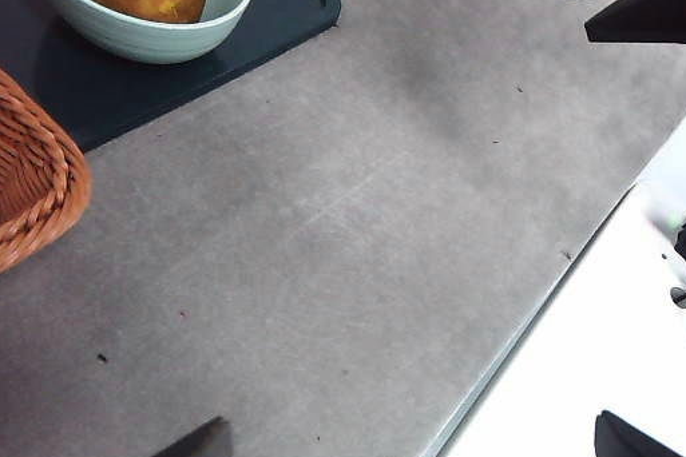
1. How much farther forward along the tool axis is the wicker basket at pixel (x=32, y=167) than the fingertips? I need it in cm. Round it.
16
2. How far from the tips of my gripper is the teal-green bowl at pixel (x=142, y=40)? I need it in cm. Round it.
30
3. sideways offset the wicker basket vs gripper
I need it in cm. Round it.
left 17
